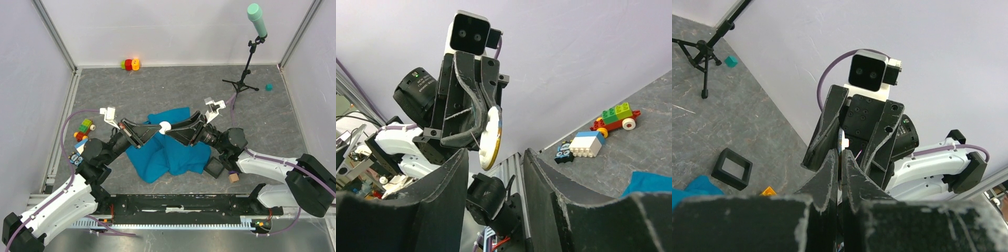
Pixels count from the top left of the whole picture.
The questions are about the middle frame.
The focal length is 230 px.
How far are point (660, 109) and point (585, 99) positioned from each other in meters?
0.232

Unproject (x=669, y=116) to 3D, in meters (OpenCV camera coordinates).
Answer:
(0.359, -0.021, 0.497)

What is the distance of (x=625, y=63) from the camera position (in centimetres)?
69.3

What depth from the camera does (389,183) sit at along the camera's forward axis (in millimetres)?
1298

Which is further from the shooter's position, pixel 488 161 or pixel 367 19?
pixel 367 19

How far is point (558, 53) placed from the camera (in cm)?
67.9

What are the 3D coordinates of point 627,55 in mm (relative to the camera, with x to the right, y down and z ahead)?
(369, -210, 685)

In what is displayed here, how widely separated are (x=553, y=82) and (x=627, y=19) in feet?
0.869

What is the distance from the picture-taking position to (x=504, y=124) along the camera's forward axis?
2.514 feet

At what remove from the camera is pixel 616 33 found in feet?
2.168

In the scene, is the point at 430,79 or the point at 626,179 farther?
the point at 626,179

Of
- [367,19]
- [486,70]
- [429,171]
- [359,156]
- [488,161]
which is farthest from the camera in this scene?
[359,156]

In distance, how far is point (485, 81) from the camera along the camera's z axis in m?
0.224

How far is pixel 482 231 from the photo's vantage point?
0.577 m

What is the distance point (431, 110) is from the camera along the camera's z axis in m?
0.307

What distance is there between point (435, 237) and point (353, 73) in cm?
78.7

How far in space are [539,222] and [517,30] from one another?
65.1 centimetres
